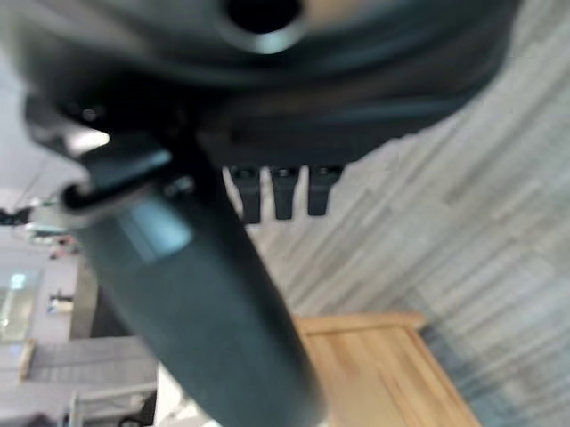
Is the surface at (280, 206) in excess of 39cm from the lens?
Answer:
No.
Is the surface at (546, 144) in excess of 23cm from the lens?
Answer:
Yes.
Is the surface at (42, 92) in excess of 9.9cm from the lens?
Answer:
No.
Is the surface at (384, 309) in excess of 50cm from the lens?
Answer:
Yes.
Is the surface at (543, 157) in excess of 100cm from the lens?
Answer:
No.
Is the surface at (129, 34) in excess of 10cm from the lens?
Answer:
No.
